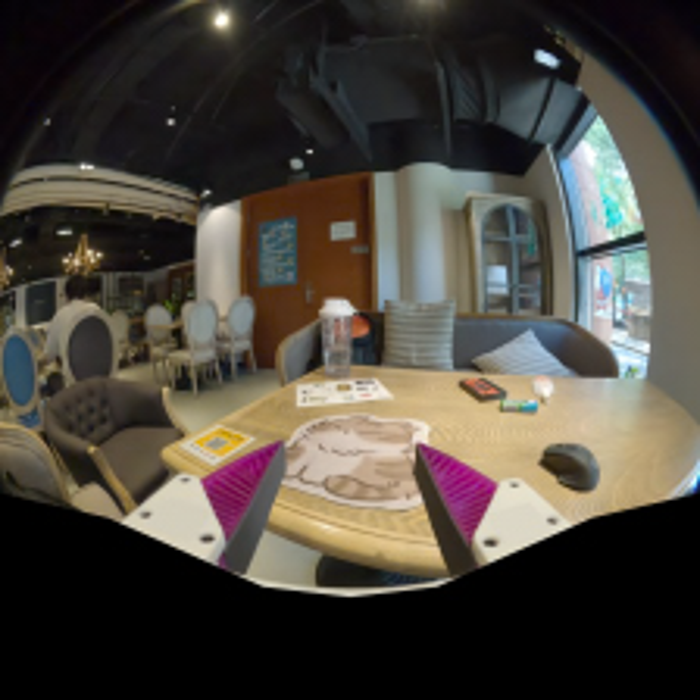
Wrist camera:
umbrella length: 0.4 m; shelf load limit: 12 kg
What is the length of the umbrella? The umbrella is 0.4 m long.
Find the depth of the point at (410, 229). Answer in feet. Around 9 feet
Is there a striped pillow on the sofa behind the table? Yes, there is a striped pillow on the sofa.
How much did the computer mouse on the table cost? I can't tell the price of the mouse from the photo.
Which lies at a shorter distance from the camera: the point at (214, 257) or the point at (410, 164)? The point at (410, 164)
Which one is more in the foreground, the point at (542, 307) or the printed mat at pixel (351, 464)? The printed mat at pixel (351, 464)
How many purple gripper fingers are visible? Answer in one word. Two
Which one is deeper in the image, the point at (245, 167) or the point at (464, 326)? The point at (245, 167)
